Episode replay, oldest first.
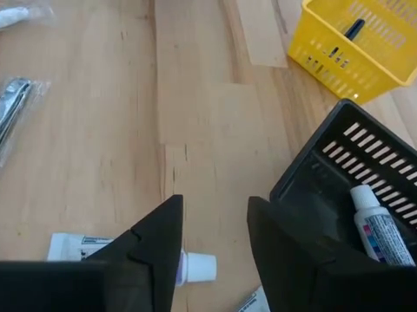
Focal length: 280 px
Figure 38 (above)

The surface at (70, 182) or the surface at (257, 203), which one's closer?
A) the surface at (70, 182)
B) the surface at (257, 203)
B
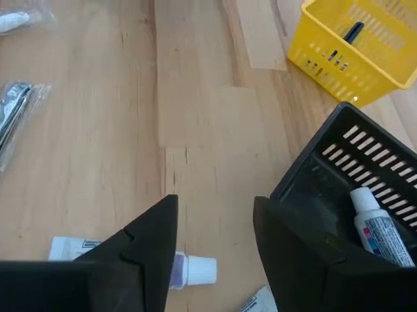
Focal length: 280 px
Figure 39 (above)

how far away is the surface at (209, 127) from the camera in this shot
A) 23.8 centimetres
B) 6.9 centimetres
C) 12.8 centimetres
A
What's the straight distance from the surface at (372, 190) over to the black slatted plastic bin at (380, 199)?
0.9 centimetres.
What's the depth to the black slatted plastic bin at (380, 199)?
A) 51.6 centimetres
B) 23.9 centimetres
B
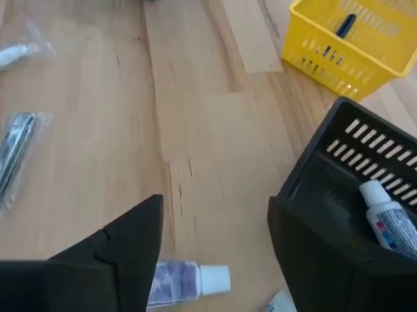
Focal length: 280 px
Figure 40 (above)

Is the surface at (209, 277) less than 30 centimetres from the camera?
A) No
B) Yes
B
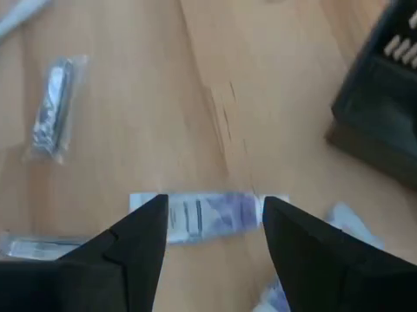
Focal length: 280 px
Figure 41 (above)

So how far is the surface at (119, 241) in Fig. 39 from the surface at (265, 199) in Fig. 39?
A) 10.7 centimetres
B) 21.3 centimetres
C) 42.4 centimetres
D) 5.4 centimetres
D
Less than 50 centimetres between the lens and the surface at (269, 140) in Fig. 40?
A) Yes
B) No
A
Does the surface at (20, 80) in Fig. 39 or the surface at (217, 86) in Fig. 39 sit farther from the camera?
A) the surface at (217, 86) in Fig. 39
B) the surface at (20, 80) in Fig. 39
A
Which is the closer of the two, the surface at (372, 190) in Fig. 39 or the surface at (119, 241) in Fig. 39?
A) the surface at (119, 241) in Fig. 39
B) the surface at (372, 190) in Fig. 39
A
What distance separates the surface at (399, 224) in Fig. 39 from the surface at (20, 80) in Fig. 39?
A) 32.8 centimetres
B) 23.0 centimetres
A
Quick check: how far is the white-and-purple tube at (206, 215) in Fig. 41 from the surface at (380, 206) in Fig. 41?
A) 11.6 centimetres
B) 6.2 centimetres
A
